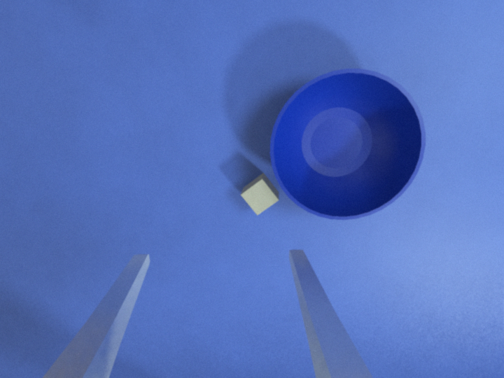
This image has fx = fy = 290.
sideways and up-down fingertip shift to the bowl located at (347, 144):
11.2 cm to the right and 1.4 cm up
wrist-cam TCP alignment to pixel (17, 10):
19.2 cm to the left and 12.7 cm up
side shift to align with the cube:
3.0 cm to the right
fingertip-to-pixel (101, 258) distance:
25.6 cm
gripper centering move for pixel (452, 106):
20.1 cm to the right and 4.8 cm up
